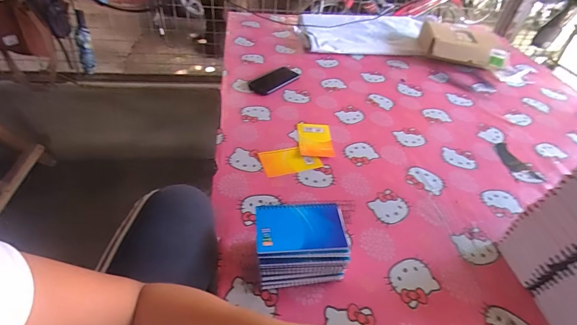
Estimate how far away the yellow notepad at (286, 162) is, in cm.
72.2
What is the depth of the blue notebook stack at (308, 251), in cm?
50.2
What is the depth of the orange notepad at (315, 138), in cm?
77.4
